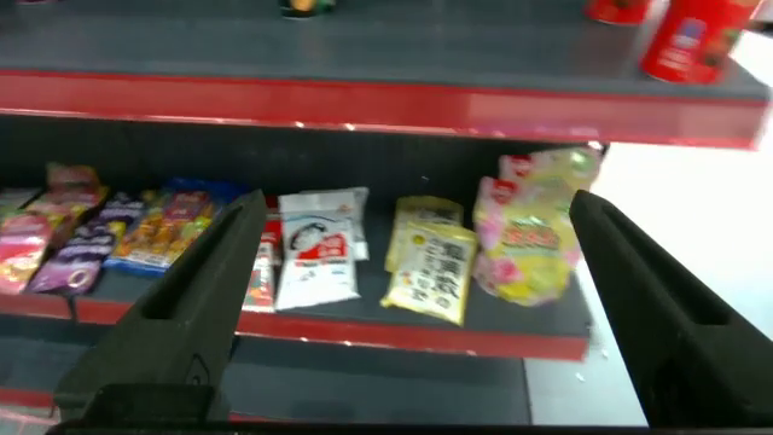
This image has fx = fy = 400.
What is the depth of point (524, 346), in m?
0.649
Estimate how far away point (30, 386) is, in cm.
100.2
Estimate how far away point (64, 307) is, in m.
0.701
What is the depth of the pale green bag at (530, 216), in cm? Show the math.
Real size ≈ 25.4 cm
Edges: (512, 302), (544, 151)
Size in the image = √((544 - 512)² + (302 - 151)²) = 154 px
Depth = focal length × real size / size in the image = 400 × 25.4 / 154 = 66.0 cm
